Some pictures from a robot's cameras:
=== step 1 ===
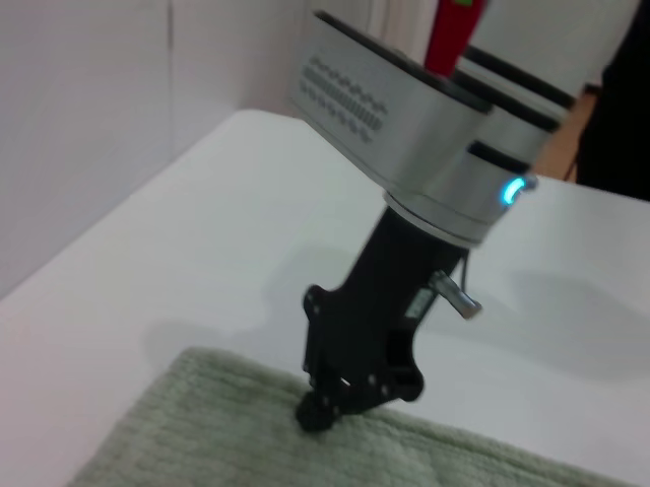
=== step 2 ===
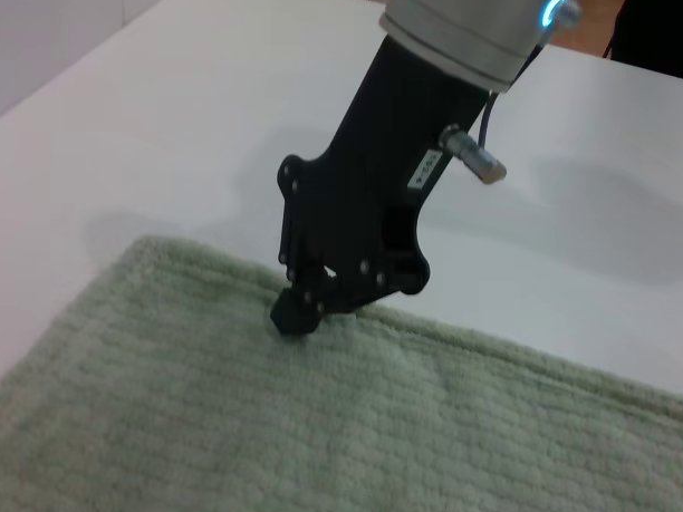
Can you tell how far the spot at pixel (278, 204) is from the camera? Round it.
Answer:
16 inches
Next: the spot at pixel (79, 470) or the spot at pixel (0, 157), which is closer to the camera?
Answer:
the spot at pixel (79, 470)
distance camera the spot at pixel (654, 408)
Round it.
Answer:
13 inches
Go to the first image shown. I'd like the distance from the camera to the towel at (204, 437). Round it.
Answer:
14 inches
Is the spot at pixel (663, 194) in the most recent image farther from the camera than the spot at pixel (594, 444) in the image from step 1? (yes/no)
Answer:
yes
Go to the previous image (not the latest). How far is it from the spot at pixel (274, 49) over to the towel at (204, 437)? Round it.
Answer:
22 inches
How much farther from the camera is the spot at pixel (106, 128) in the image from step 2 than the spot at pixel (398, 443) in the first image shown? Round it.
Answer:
3 inches
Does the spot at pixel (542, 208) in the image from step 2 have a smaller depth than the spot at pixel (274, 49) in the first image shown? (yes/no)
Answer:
yes
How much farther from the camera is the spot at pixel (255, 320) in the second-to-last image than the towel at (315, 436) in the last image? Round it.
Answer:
6 inches
